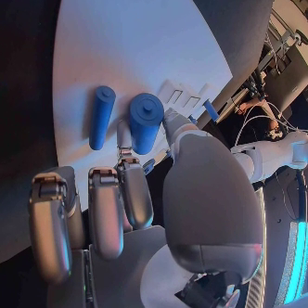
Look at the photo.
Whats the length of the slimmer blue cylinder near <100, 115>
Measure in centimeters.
About 4.8 centimetres.
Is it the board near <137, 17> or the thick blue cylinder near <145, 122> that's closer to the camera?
The board.
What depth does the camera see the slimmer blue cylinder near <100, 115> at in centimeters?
About 8.1 centimetres.
